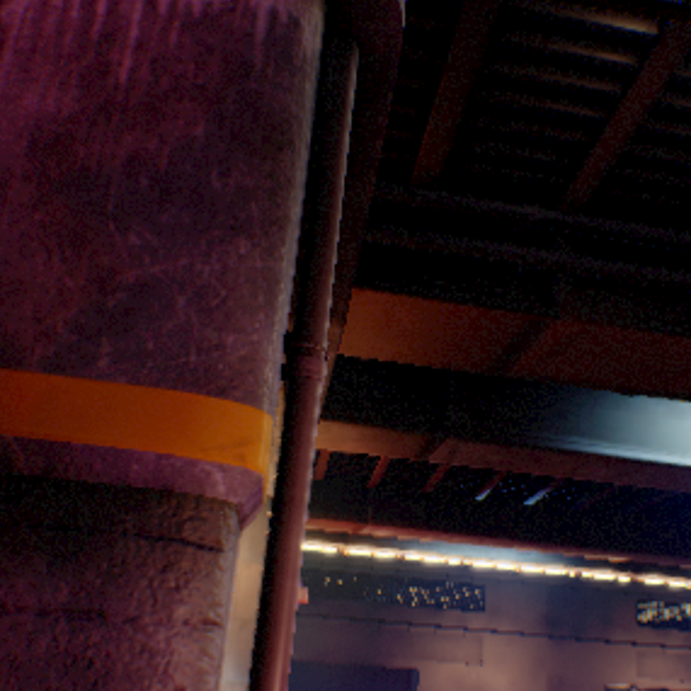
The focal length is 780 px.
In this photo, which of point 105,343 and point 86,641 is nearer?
point 86,641

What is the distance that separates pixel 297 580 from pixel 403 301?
5.31 meters

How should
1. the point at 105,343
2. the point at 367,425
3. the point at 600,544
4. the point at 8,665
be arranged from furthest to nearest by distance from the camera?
1. the point at 600,544
2. the point at 367,425
3. the point at 105,343
4. the point at 8,665

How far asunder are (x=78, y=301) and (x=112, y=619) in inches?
60.7

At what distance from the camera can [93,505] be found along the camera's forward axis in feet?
12.0

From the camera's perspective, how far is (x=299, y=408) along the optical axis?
4.39 m

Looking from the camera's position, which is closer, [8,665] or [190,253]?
[8,665]

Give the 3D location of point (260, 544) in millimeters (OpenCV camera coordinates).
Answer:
(-2207, 5378, 20346)

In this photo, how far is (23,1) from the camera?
180 inches

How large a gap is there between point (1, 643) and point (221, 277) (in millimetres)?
1999

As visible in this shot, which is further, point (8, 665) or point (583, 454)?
point (583, 454)

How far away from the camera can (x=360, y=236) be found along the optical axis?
6.76m

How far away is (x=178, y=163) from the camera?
14.1 feet

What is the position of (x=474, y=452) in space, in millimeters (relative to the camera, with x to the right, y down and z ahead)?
(2537, 2154, 14862)

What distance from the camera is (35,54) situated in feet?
14.6

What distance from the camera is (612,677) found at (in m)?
43.6

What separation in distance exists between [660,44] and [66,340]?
5819 mm

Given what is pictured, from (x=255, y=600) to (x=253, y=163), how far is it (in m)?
17.3

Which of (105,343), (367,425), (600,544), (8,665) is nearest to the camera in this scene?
(8,665)

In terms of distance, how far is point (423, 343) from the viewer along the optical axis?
33.1 feet

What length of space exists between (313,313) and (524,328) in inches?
207

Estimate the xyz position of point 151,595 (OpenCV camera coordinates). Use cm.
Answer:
(-89, 117, 355)

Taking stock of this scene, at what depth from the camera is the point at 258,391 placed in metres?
4.03
